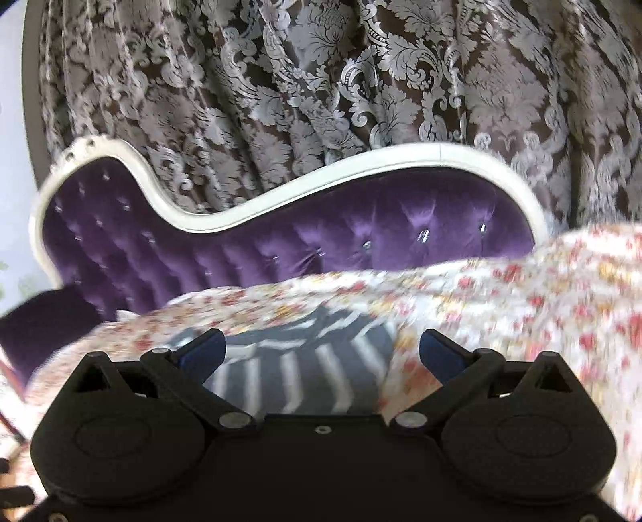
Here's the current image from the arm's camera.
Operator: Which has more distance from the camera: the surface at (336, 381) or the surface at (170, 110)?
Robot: The surface at (170, 110), I'd say.
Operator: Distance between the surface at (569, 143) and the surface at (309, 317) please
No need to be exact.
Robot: About 53 centimeters apart.
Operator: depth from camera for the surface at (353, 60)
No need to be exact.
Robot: Around 44 centimeters.
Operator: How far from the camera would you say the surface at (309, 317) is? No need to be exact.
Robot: Maybe 42 centimeters.
